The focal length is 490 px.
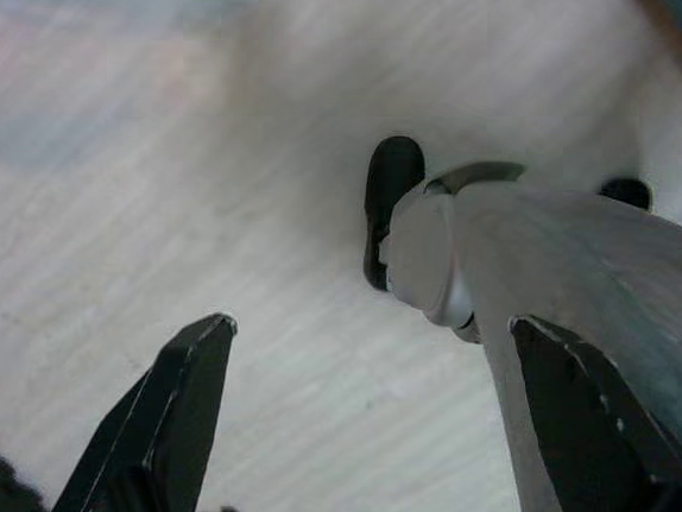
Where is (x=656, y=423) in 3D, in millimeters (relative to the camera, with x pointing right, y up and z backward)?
(48, -26, -75)

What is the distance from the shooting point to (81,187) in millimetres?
563

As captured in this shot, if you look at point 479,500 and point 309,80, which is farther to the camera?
point 479,500

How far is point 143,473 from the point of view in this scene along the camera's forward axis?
0.07 meters

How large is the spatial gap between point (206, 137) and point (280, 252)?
0.16 meters

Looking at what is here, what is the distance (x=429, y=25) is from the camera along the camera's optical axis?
0.52 m

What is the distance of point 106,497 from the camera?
2.59 inches

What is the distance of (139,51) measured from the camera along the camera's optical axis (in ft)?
1.72

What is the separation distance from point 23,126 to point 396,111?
1.370ft

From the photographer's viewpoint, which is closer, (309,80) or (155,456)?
(155,456)

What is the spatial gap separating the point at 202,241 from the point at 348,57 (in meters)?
0.27

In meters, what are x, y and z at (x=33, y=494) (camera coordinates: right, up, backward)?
(-0.413, -0.321, -0.656)

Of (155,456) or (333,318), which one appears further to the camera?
(333,318)

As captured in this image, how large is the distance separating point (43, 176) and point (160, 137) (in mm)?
147

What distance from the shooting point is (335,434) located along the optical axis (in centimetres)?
65.4

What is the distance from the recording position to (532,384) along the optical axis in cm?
10.8

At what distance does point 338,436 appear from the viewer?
2.149 ft

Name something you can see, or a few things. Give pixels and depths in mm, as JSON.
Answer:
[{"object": "pale wooden floor", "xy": [133, 201], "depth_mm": 568}]
